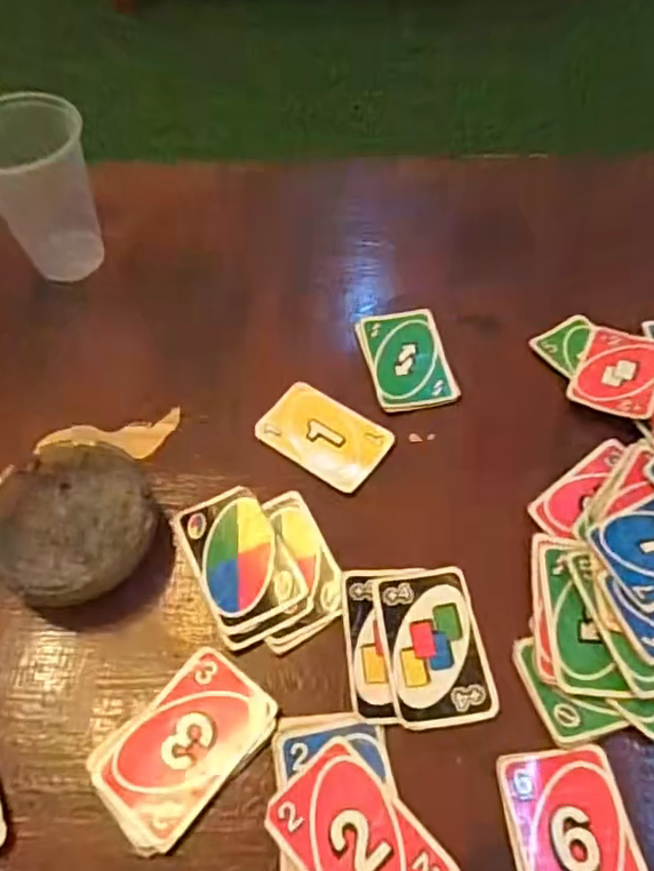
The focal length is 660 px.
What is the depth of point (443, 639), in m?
0.368
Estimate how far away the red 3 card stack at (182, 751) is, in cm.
34.0
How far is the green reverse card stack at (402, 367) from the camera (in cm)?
47.9
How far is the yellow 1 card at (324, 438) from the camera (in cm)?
44.9
